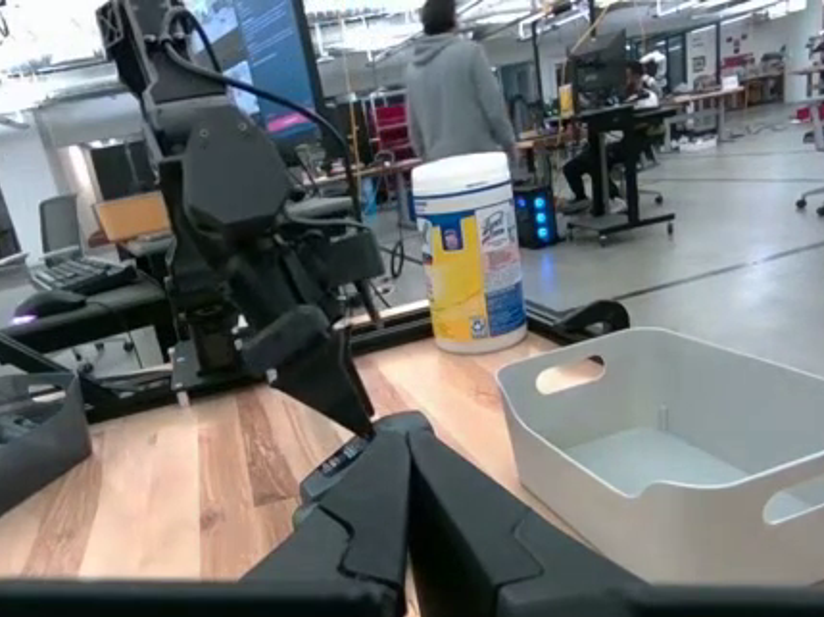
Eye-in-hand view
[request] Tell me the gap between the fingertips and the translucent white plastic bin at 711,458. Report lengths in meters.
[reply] Around 0.399m.
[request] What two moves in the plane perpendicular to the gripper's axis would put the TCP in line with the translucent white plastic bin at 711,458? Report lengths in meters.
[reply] Right: 0.239m, then down: 0.163m.
